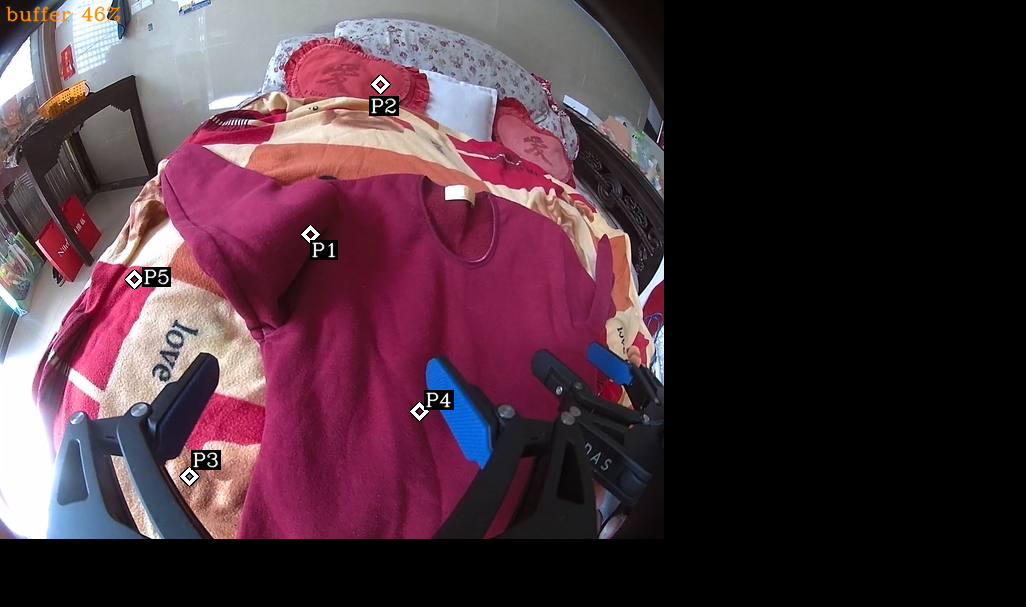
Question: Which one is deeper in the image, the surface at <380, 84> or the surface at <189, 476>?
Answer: the surface at <380, 84>

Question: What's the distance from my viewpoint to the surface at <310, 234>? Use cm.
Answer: around 20.2 cm

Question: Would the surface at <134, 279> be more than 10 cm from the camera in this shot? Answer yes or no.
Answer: yes

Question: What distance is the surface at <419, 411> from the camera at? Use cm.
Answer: around 15.9 cm

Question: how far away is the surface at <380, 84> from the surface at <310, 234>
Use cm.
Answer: around 64.5 cm

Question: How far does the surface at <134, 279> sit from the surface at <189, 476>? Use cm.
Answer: around 19.5 cm

